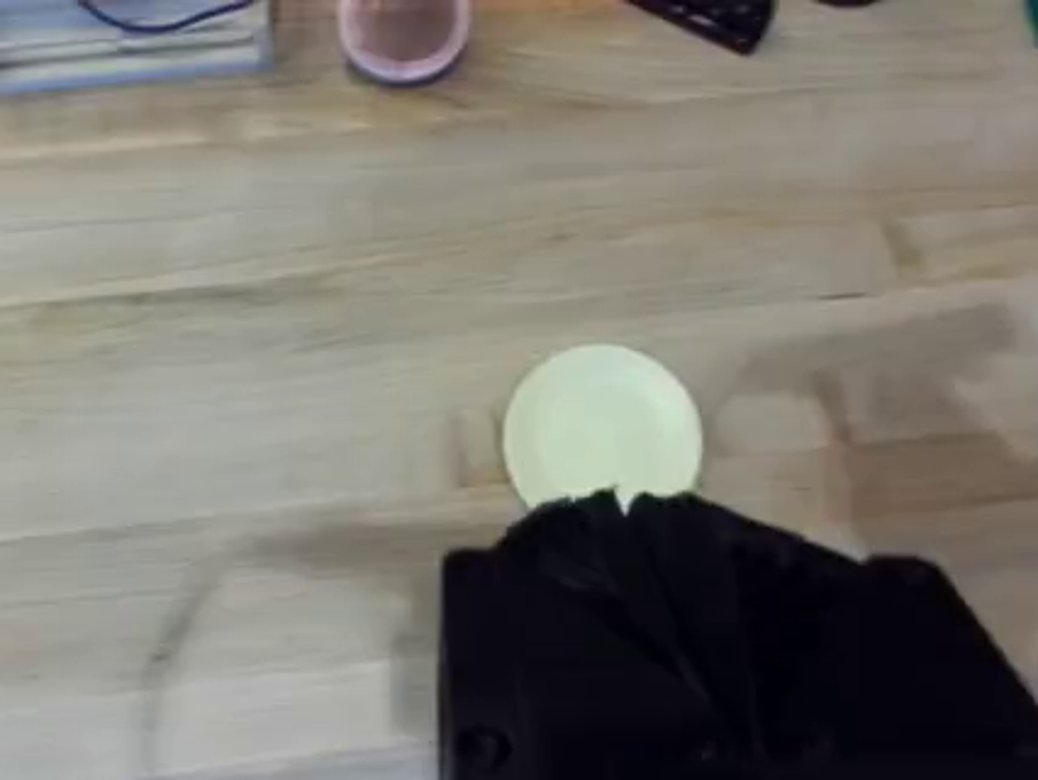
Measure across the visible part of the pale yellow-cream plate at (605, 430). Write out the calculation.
True span ≈ 11.4 cm
Opposite edges: (505, 426), (700, 426)
Apparent span = 700 − 505 = 195 px
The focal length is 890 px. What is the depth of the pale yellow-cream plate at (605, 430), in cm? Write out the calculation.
Depth = focal length × true span ÷ apparent span = 890 × 11.4 ÷ 195 = 52.0 cm
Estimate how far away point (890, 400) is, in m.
0.531
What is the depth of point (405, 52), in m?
0.532
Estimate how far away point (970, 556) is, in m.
0.518
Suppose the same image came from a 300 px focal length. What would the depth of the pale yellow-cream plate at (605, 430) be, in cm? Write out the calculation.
Depth = focal length × true span ÷ apparent span = 300 × 11.4 ÷ 195 = 17.5 cm
